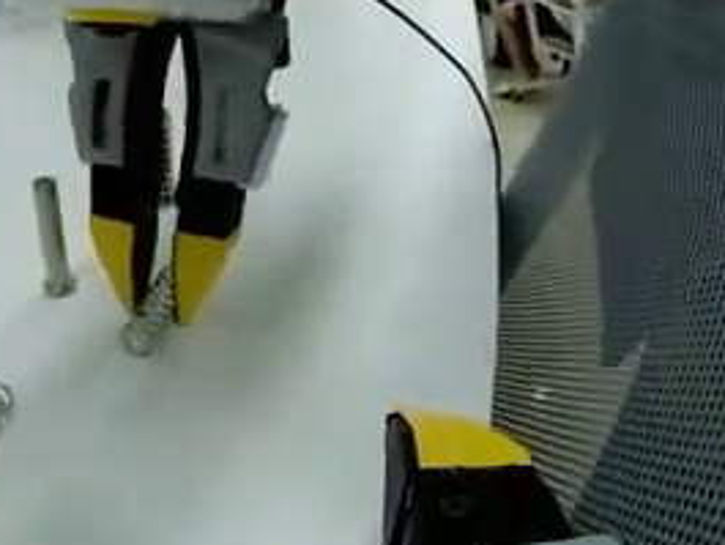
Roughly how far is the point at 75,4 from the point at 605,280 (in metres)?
0.25

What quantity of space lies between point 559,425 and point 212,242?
0.16 meters

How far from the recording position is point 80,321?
0.24 metres

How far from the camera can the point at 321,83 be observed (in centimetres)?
56.3

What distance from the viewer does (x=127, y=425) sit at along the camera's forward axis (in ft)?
0.65

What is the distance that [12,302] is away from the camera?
9.34 inches

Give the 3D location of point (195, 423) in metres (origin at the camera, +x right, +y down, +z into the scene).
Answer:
(-0.058, 0.057, 0.205)

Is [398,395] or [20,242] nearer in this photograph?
[398,395]

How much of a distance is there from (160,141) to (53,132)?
256mm

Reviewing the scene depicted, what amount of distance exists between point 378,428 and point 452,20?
2.771 feet

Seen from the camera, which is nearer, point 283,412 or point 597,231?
point 283,412

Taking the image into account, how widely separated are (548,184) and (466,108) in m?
0.20

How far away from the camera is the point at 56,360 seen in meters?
0.21

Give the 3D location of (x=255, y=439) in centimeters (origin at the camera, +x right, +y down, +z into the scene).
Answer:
(-3.5, 6.1, 20.4)

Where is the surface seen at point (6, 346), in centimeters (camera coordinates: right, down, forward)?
(-14.8, 3.8, 21.5)

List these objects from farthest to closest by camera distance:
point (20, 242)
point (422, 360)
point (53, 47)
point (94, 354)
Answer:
point (53, 47) → point (20, 242) → point (422, 360) → point (94, 354)

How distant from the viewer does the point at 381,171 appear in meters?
0.40

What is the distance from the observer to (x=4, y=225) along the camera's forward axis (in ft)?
0.94

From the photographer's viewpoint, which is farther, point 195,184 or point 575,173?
point 575,173

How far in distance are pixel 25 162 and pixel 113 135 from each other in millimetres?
214

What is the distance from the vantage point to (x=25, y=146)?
1.247 ft

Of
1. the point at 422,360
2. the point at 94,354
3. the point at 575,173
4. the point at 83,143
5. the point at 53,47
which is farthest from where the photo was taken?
the point at 53,47

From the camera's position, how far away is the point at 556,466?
0.698 ft
